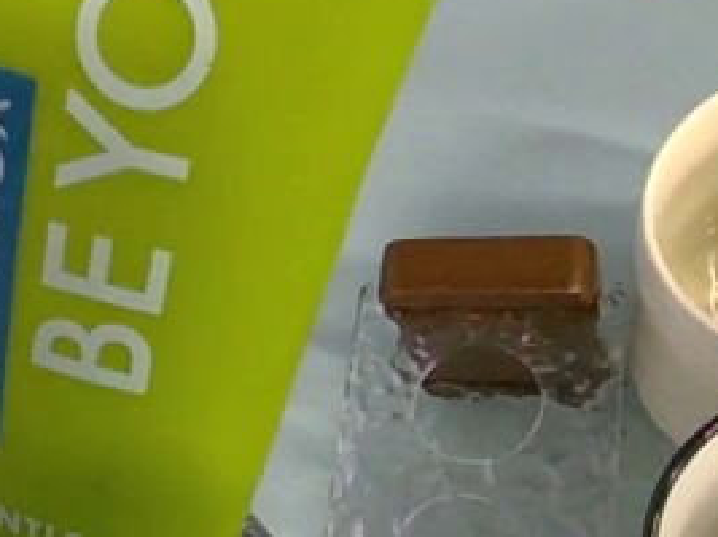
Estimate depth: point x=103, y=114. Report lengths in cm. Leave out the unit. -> 7.9
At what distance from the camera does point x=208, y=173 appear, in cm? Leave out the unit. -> 8.2
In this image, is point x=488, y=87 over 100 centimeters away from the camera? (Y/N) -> N
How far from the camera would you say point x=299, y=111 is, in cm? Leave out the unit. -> 8.1
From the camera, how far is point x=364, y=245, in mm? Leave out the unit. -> 451
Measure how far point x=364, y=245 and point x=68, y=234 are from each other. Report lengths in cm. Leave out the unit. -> 36.7
